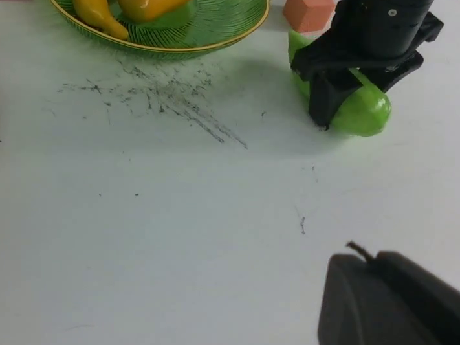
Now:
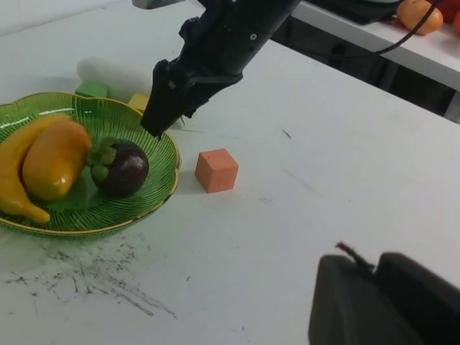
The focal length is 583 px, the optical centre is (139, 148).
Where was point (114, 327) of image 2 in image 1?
[183, 147]
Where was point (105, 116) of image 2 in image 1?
out of view
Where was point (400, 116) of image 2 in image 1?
out of view
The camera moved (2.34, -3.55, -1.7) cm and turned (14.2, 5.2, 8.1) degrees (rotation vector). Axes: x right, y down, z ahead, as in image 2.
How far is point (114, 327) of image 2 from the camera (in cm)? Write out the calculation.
Match in image 1: (183, 147)
Lens distortion: small
With the camera's turn undone = (183, 147) rotated by (-14.2, -5.2, -8.1) degrees = (140, 291)
Disparity in y = 291 − 327 = -36 px
Pixels from centre = 291 − 148 = 143 px
Depth = (focal length × move down − pixels from centre × move ahead) / disparity = (583 × (-3.55) − 143 × (-1.7)) / (-36) = (-2069.65 − (-243.1)) / (-36) = -1826.55 / (-36) = 50.7 cm
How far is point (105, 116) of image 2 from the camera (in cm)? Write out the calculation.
Match in image 1: out of view, so can't triangulate
Depth ≈ 71.4 cm
